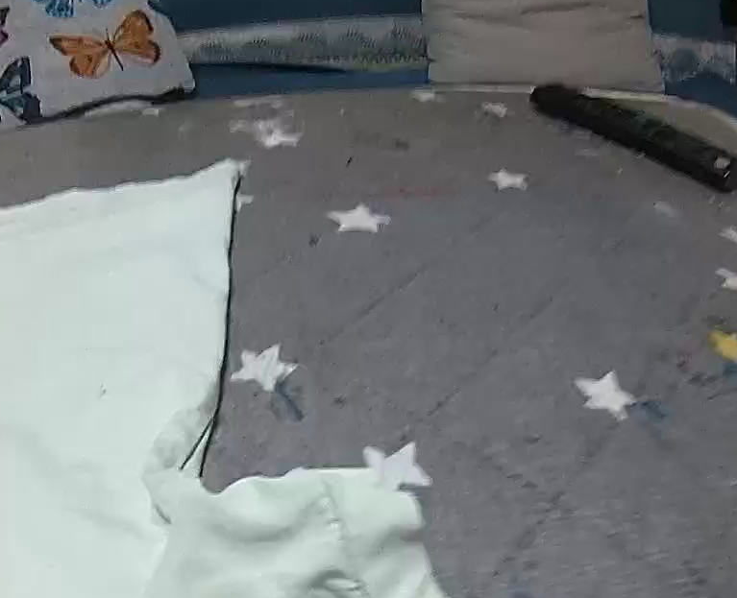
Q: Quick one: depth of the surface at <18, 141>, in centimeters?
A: 48
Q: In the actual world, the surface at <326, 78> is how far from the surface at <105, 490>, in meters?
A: 1.57
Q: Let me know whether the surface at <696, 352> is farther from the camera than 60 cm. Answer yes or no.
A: no
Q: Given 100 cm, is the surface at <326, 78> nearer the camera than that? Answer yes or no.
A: no
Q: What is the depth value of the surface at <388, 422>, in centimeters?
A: 23
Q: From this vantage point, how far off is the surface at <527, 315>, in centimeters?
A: 29
